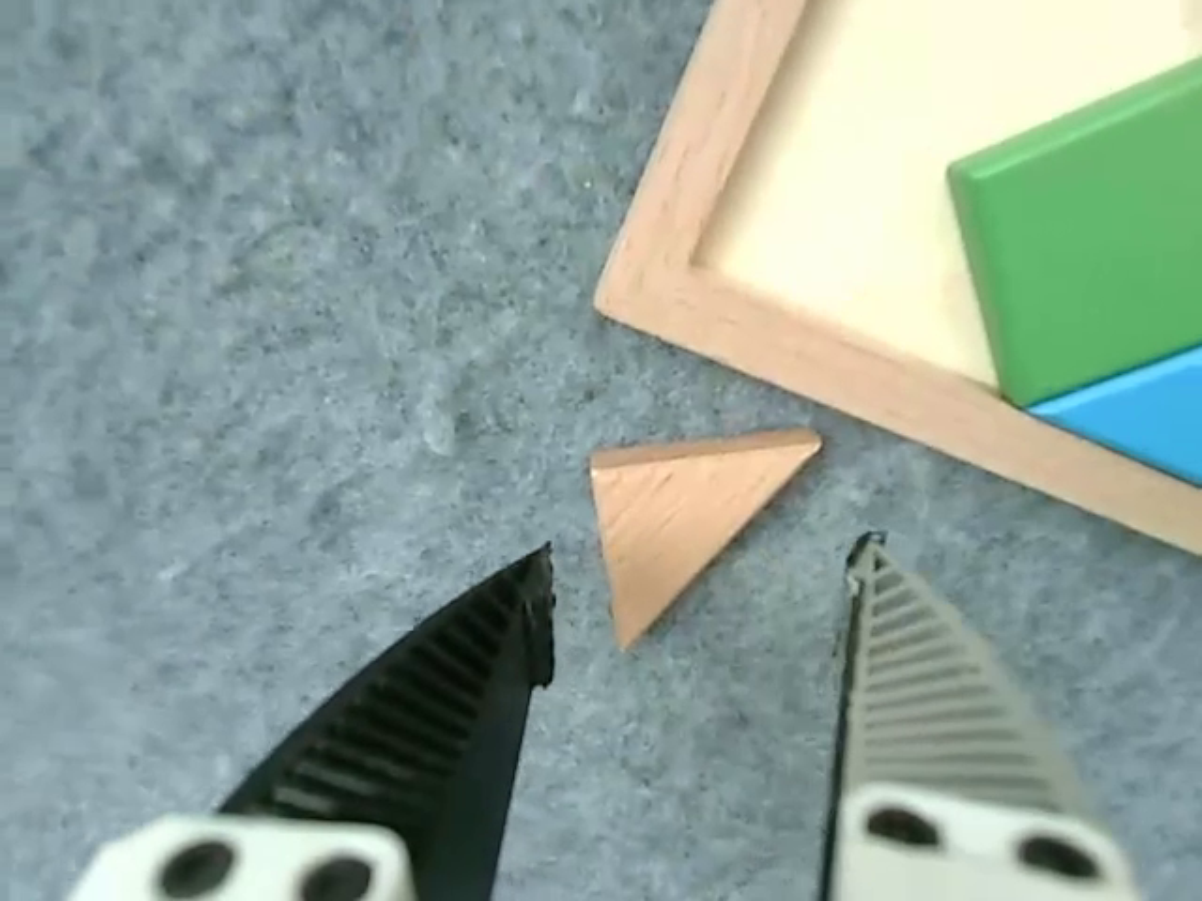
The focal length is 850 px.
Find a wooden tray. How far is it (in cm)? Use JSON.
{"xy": [785, 248], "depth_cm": 12.0}
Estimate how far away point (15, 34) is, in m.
0.11
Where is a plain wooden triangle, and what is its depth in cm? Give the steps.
Pixel: (673, 502)
Endpoints: (623, 449), (723, 545)
Size in pixels = √((723 − 623)² + (545 − 449)²) = 139 px
Real size ≈ 2.2 cm
Depth = focal length × real size ÷ size in pixels = 850 × 2.2 ÷ 139 = 13.5 cm
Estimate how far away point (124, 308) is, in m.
0.13
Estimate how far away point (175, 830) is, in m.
0.07
